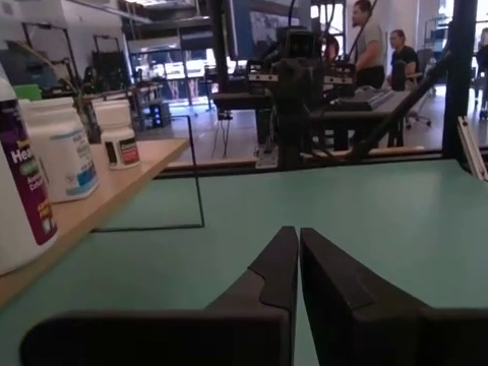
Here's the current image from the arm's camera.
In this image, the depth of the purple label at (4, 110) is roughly 16.7 centimeters.
